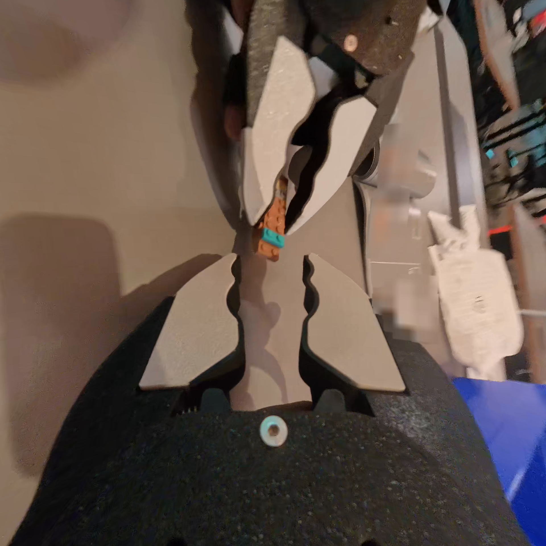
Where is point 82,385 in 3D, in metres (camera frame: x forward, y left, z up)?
(0.115, 0.096, -0.057)

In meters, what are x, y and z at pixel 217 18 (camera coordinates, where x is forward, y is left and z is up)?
(0.193, 0.047, 0.214)

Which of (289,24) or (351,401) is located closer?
(351,401)

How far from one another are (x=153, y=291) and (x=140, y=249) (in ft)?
0.086

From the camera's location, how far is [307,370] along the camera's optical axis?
74mm

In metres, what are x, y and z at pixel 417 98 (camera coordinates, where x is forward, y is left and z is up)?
(0.399, -0.252, 0.303)

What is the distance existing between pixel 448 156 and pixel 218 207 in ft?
1.642

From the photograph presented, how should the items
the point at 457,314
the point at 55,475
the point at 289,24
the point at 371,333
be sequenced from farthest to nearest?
the point at 457,314 > the point at 289,24 > the point at 371,333 > the point at 55,475

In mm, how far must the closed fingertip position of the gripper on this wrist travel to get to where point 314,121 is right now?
97

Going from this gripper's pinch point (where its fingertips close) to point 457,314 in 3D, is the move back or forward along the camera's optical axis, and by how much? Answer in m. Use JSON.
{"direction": "forward", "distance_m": 0.186}

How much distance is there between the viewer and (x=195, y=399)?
6.5cm

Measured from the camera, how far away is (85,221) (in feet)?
0.412

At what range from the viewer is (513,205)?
1290 mm

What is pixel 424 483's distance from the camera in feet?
0.141

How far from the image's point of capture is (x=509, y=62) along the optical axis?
193.9cm

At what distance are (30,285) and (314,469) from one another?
14.5 cm

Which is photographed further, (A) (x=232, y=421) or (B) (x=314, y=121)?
(B) (x=314, y=121)

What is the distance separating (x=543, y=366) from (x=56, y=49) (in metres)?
1.862

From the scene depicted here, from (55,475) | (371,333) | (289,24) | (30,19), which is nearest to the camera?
(55,475)

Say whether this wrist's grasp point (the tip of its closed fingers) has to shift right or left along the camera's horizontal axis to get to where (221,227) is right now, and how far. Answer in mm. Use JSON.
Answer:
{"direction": "left", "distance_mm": 38}

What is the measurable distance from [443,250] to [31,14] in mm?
469

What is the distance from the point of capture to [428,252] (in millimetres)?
345

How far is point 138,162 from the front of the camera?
0.144 m

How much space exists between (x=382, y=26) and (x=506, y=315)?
0.459 metres

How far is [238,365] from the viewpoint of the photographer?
7.3 cm

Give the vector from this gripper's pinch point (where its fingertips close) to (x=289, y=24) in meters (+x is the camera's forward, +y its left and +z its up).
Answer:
(-0.039, -0.008, 0.104)
